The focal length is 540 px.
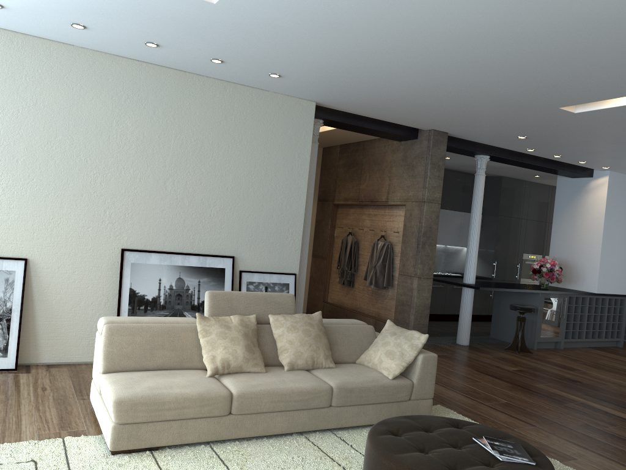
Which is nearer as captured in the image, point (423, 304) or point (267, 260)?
point (267, 260)

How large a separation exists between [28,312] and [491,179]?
913 centimetres

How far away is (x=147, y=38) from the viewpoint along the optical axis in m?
4.64

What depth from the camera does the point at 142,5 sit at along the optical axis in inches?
154

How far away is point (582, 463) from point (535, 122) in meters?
3.75

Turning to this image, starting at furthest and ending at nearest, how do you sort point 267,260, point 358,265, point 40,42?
point 358,265 → point 267,260 → point 40,42

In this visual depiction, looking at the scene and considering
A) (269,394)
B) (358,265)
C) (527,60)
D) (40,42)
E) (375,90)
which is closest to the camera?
(269,394)

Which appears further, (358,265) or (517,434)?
(358,265)

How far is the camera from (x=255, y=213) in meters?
6.03

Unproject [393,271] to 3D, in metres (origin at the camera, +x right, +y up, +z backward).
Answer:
(1.16, -0.52, -7.82)

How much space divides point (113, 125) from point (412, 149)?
4009 mm

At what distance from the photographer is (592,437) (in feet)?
15.1

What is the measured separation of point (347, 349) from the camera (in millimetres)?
4722

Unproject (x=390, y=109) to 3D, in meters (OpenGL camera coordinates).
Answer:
(0.90, 1.46, -6.30)

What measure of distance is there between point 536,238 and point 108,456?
10373mm

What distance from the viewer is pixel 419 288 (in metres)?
7.22

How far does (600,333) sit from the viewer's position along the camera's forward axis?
30.8ft

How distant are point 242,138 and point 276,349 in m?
2.53

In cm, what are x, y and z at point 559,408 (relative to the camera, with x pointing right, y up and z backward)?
(244, -172, -537)

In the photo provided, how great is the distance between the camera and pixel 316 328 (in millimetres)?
4496

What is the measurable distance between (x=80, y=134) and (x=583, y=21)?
4.28 m

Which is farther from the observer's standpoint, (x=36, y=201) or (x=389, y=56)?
(x=36, y=201)

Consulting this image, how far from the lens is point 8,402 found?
4051 mm
